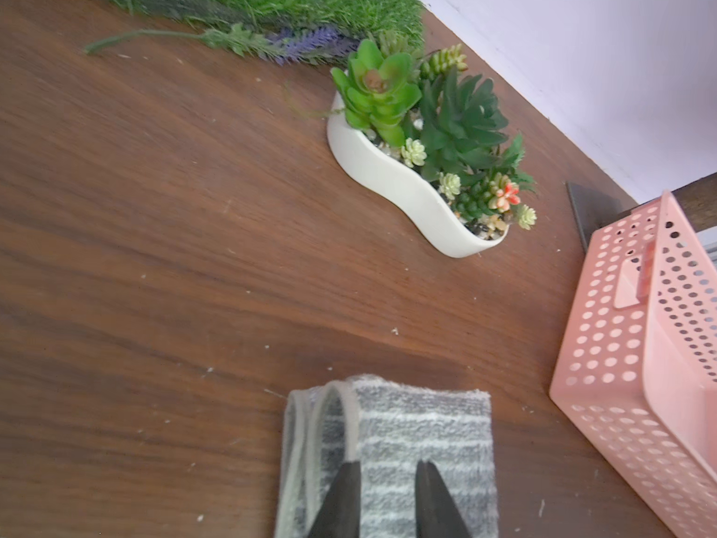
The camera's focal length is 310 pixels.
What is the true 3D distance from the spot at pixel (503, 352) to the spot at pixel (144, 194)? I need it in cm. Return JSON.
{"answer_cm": 28}
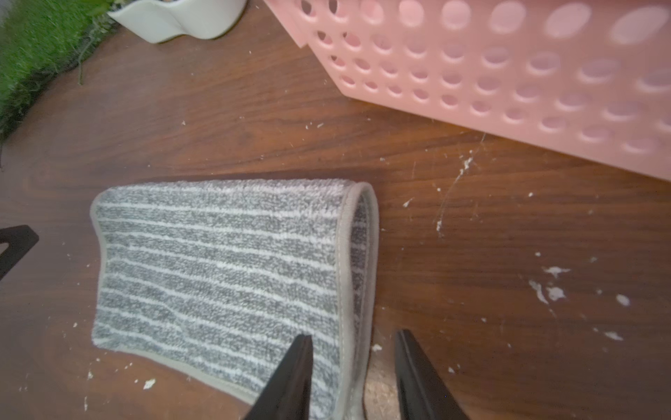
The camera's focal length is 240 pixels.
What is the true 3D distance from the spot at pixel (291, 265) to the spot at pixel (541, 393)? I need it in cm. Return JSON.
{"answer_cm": 13}
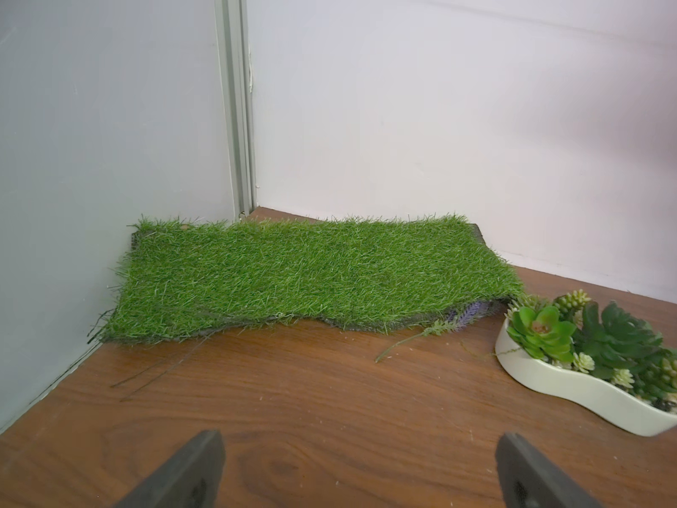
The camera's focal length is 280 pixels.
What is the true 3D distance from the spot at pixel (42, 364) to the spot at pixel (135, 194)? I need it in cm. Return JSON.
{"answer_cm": 17}
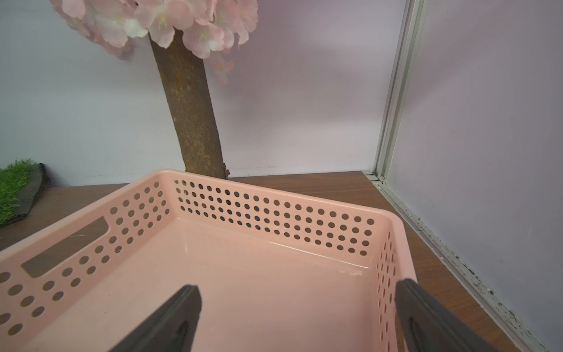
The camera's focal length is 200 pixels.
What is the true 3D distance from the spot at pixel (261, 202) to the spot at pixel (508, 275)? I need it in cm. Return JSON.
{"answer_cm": 33}
